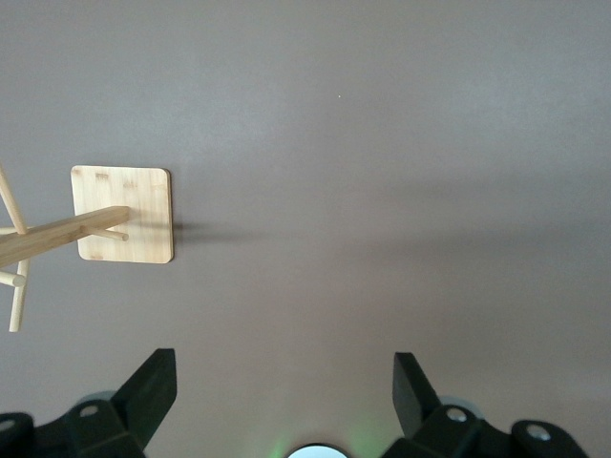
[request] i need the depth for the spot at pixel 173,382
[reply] The spot at pixel 173,382 sits 0.154 metres from the camera.
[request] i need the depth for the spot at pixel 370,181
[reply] The spot at pixel 370,181 sits 0.595 metres from the camera.
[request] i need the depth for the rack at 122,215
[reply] The rack at 122,215 sits 0.585 metres from the camera.
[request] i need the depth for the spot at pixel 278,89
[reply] The spot at pixel 278,89 sits 0.567 metres from the camera.
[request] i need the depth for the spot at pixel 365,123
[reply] The spot at pixel 365,123 sits 0.575 metres from the camera.
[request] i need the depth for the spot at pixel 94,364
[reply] The spot at pixel 94,364 sits 0.684 metres from the camera.
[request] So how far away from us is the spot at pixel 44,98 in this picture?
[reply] The depth of the spot at pixel 44,98 is 0.580 metres.
